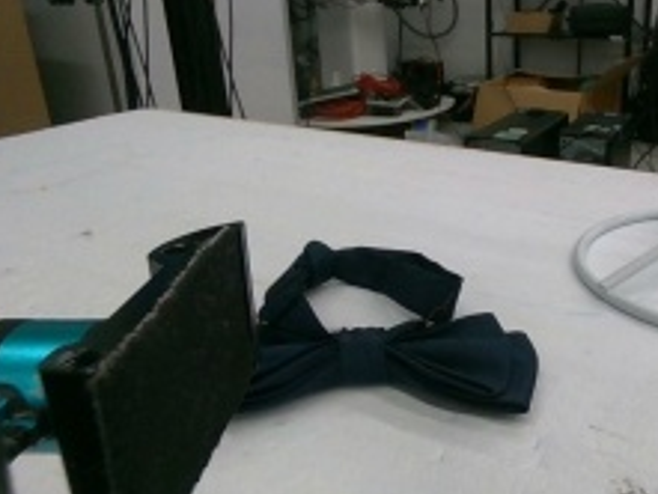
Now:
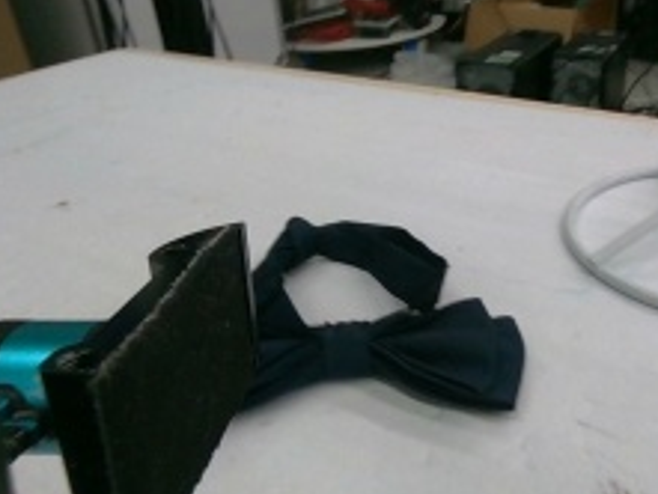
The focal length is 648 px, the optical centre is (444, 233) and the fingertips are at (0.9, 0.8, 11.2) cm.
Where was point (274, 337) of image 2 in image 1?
[290, 340]
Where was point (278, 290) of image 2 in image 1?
[295, 298]
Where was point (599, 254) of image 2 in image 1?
[609, 280]
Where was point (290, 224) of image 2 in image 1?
[308, 247]
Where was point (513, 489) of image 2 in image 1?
[527, 484]
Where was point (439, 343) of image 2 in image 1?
[453, 349]
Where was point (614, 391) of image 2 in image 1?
[626, 400]
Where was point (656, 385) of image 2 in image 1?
out of view
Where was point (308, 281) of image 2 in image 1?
[324, 300]
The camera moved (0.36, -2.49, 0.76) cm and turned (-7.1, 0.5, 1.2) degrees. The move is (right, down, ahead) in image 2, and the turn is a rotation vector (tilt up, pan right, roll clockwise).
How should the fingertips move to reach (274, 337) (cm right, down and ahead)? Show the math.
Same point in image 1: (290, 340)
Lens distortion: small
Corrected for the turn = (290, 340) rotated by (7.1, -0.5, -1.2) degrees = (287, 262)
Parallax in y = 262 - 337 = -75 px
Pixels from centre = 262 - 233 = 29 px
Depth = (focal length * move down - pixels from centre * move ahead) / parallax = (648 * (-2.49) - 29 * 0.76) / (-75) = (-1613.52 - 22.04) / (-75) = -1635.56 / (-75) = 21.8 cm
Right of the camera = (x - centre x) * depth / focal length = (274 - 444) * 21.8 / 648 = -5.7 cm
Down from the camera = (y - centre y) * depth / focal length = (337 - 233) * 21.8 / 648 = 3.5 cm
From the fingertips = (right, down, depth) - fingertips = (-5.7, 3.5, 21.8) - (0.9, 0.8, 11.2) = (-6.6, 2.7, 10.6) cm
Between the fingers? no
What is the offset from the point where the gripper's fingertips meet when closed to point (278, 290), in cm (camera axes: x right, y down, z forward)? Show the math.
Same point in image 1: (295, 298)
Lens distortion: small
Corrected for the turn = (295, 298) rotated by (7.1, -0.5, -1.2) degrees = (290, 221)
Parallax in y = 221 - 290 = -69 px
Pixels from centre = 221 - 233 = -12 px
Depth = (focal length * move down - pixels from centre * move ahead) / parallax = (648 * (-2.49) - (-12) * 0.76) / (-69) = (-1613.52 - (-9.12)) / (-69) = -1604.4 / (-69) = 23.3 cm
Right of the camera = (x - centre x) * depth / focal length = (278 - 444) * 23.3 / 648 = -6.0 cm
Down from the camera = (y - centre y) * depth / focal length = (290 - 233) * 23.3 / 648 = 2.0 cm
From the fingertips = (right, down, depth) - fingertips = (-6.0, 2.0, 23.3) - (0.9, 0.8, 11.2) = (-6.9, 1.2, 12.1) cm
Between the fingers? no
